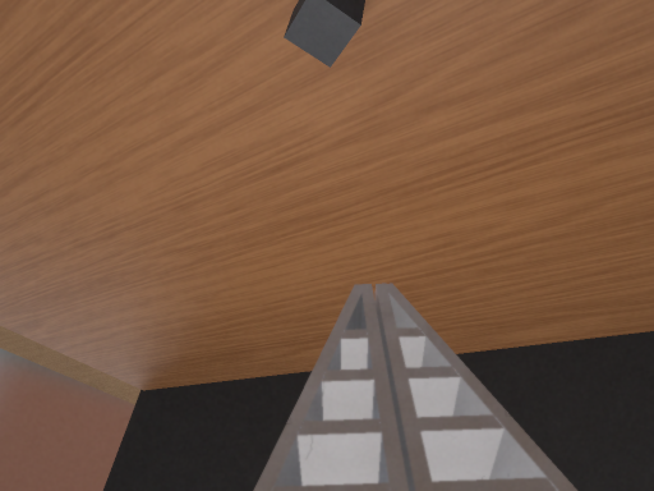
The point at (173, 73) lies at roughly 15.6 in from the camera.
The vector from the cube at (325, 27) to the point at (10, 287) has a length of 29.6 in.
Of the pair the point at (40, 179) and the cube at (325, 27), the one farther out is the point at (40, 179).
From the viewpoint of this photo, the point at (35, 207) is 23.0 in away.
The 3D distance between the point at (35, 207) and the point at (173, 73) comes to 12.6 in.
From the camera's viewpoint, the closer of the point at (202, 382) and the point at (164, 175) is the point at (164, 175).
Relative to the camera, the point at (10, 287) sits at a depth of 30.9 in.
